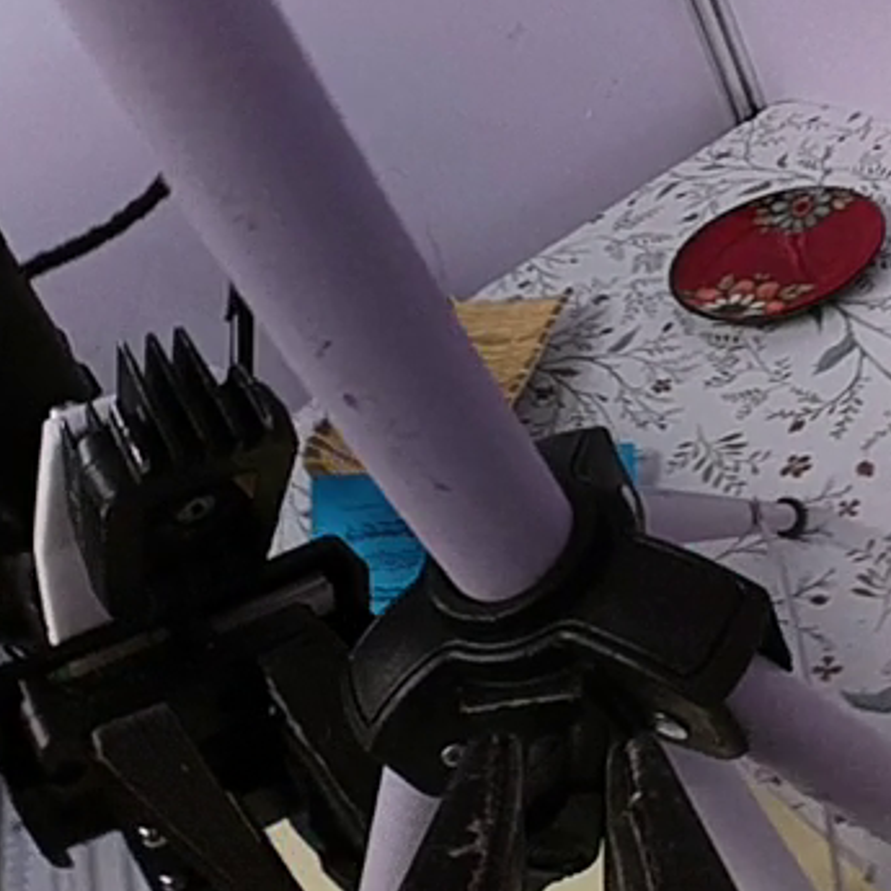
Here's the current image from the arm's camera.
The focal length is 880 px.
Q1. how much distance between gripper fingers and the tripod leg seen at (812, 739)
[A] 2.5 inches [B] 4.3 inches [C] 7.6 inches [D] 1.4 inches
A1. [D]

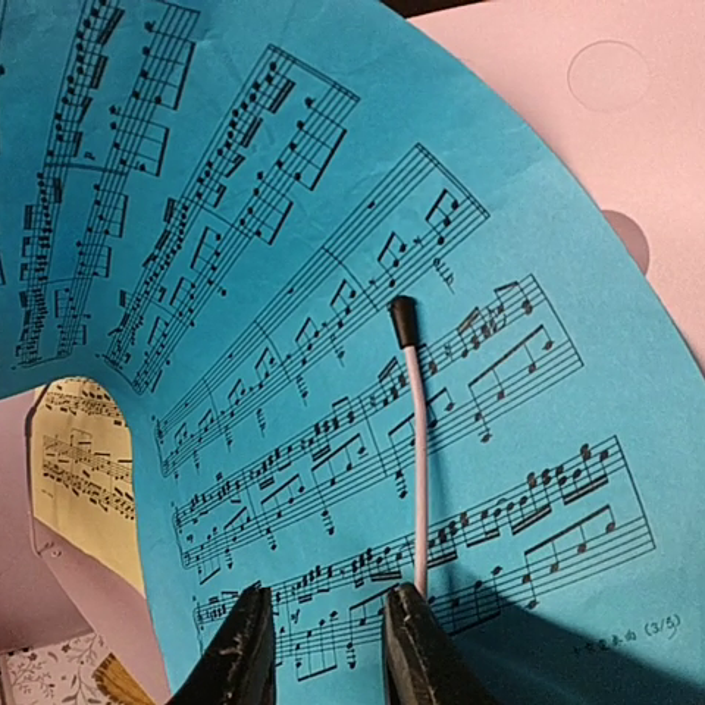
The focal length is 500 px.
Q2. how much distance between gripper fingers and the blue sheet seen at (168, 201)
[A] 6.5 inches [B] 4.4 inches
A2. [B]

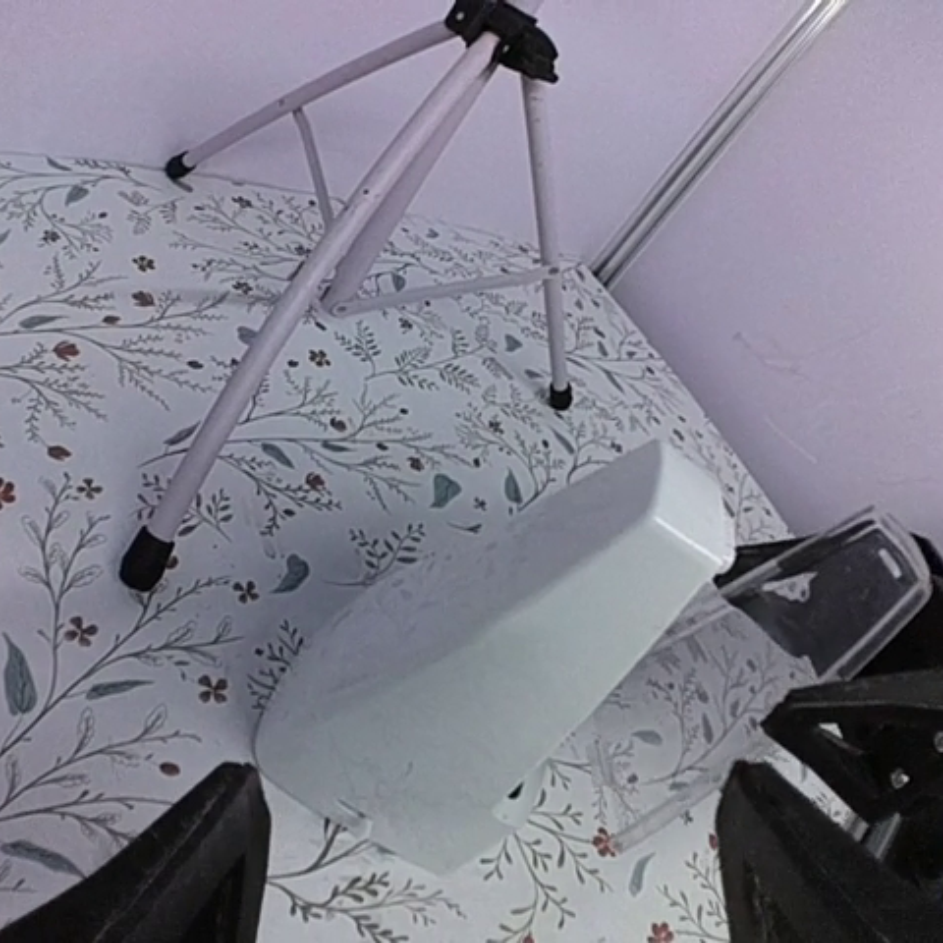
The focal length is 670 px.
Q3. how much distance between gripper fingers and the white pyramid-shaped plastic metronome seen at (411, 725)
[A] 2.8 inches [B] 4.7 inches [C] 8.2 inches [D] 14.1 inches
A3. [B]

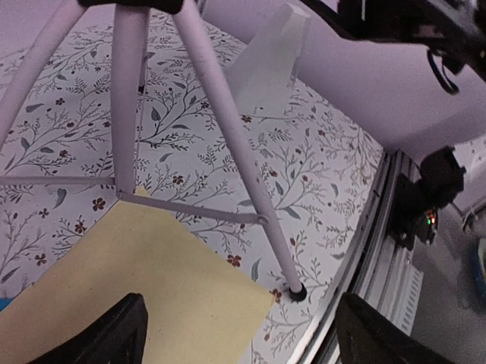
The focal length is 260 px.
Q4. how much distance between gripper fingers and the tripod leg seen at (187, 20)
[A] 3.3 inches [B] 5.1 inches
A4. [B]

